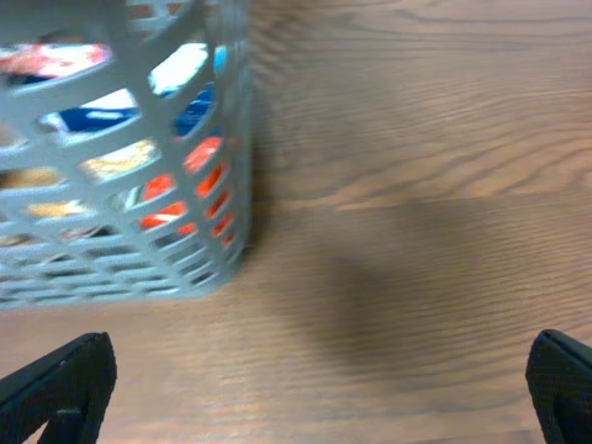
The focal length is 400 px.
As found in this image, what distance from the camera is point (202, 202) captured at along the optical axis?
0.194m

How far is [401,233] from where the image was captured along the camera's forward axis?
330 mm

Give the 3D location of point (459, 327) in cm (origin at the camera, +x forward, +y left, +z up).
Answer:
(28.7, -12.0, -7.8)

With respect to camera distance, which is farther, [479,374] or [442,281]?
[442,281]

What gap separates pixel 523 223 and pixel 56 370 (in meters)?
0.343

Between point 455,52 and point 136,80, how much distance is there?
0.421 metres

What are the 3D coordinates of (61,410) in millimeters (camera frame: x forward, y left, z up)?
(83, 47, -38)

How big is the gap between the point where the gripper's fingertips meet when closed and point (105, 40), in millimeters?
99

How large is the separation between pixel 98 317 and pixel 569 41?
557mm

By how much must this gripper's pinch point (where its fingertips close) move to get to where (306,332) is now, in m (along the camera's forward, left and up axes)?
(0.201, -0.003, -0.047)

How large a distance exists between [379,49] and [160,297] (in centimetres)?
35.2

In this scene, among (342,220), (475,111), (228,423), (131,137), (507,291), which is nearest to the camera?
(131,137)

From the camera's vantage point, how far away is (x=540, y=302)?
11.44 inches

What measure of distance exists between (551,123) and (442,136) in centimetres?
11.1

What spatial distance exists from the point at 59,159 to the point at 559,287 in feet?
1.085

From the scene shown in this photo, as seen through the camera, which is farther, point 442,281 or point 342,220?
point 342,220

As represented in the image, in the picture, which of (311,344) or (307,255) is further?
(307,255)

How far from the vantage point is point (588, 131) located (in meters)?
0.369

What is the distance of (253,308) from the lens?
30.8 centimetres

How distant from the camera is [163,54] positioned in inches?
4.77

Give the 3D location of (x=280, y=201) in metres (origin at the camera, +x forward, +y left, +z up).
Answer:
(0.355, 0.013, 0.018)

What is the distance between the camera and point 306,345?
0.954 ft

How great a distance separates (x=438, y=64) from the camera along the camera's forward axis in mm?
432

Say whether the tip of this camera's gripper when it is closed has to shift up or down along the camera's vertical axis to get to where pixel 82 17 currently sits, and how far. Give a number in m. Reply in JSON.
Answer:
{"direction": "up", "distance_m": 0.083}

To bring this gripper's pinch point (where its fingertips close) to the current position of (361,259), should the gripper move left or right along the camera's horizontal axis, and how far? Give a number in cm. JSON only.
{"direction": "right", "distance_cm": 4.8}

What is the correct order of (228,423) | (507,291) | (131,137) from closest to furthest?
(131,137)
(228,423)
(507,291)

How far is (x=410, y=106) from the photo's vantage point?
0.403m
